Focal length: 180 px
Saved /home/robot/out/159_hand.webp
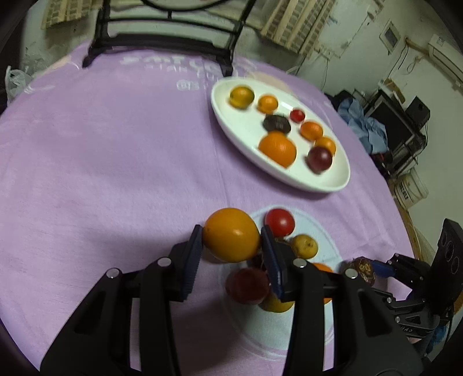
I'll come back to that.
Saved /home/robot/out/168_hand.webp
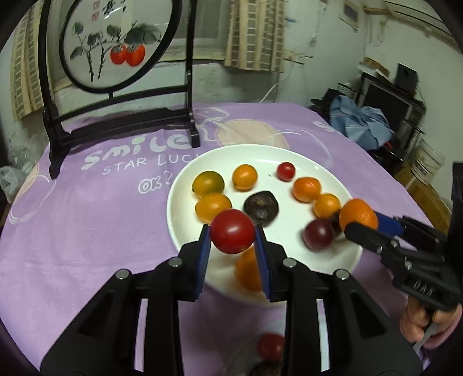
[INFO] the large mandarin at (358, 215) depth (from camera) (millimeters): 133
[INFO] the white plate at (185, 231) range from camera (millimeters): 181
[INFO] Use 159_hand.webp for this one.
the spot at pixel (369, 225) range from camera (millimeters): 236
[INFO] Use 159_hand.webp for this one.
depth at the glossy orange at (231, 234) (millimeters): 99
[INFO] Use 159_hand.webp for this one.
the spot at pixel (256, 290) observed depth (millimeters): 107
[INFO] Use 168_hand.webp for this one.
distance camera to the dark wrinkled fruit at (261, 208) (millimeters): 204
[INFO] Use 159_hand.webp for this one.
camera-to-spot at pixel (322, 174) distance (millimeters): 247
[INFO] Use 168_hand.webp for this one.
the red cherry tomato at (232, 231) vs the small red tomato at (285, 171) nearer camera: red cherry tomato
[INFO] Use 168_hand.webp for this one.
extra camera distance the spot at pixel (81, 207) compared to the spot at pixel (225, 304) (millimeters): 54
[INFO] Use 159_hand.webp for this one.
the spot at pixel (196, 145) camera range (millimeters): 193
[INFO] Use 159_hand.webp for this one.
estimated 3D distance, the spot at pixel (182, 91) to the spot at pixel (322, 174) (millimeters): 254
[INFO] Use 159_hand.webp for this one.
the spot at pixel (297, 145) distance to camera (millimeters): 270
